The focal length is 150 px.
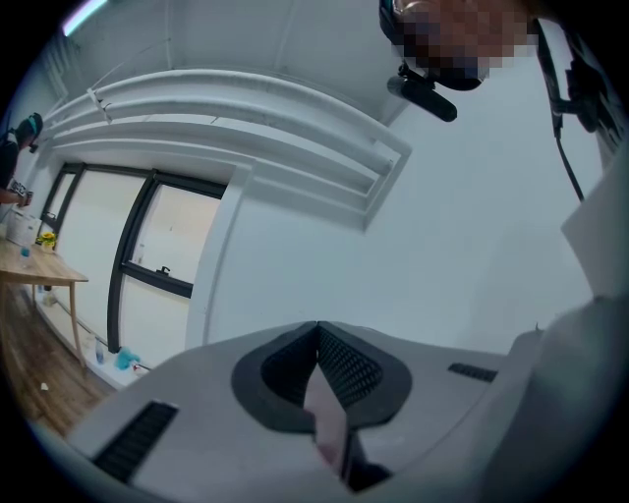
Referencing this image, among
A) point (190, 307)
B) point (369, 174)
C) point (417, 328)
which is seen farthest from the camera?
point (369, 174)

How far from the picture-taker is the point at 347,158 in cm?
107.4

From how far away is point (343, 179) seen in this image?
1.173 metres

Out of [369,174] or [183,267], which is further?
[369,174]

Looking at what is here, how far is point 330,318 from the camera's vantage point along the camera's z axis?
0.907 meters

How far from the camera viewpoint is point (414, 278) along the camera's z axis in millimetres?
622

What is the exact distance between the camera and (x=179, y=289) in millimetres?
804

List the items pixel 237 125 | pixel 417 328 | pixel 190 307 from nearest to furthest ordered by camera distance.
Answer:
1. pixel 417 328
2. pixel 190 307
3. pixel 237 125

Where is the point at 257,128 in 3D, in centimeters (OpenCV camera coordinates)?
(-40.5, -86.4, 83.6)

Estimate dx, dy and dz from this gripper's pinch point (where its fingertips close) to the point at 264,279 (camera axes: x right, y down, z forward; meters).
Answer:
(-0.292, 0.116, 0.710)

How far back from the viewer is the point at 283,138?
896mm

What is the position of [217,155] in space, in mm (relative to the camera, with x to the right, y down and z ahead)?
(-655, -642, 801)

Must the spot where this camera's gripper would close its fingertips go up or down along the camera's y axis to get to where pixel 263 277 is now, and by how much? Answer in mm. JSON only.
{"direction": "down", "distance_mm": 105}

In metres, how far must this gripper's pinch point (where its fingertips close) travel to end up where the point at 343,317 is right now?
0.940

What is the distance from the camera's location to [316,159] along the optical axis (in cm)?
102.4

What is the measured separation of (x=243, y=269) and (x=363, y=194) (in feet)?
3.653

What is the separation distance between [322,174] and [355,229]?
1.681 ft

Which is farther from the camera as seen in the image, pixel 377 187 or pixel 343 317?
pixel 377 187

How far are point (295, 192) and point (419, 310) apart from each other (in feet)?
3.306

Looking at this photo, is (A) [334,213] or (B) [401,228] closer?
(B) [401,228]

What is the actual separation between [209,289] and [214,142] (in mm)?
1050

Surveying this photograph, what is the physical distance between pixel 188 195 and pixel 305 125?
1.030 m

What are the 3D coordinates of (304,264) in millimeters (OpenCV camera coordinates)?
(-63, 92, 918)

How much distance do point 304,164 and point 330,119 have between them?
0.599 m

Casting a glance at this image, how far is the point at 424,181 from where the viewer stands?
0.656 metres

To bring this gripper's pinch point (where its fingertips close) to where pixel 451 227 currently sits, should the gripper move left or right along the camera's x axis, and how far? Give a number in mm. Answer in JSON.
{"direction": "right", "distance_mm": 569}

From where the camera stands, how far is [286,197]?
96.6 cm
